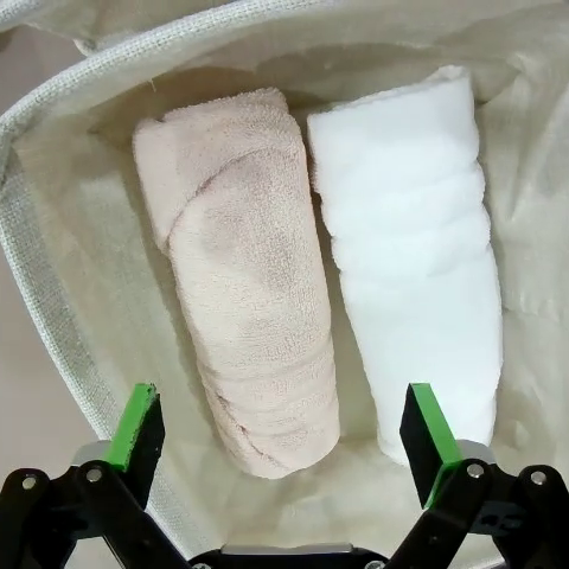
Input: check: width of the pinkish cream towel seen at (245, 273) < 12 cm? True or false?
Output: True.
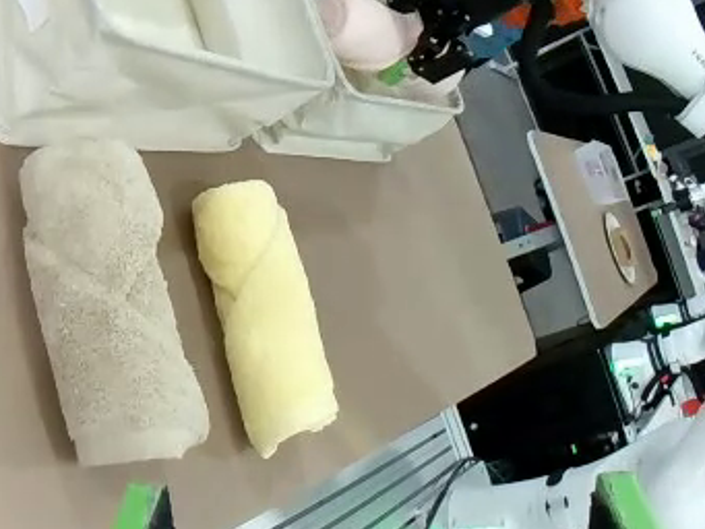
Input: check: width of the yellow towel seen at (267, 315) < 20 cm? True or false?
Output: True.
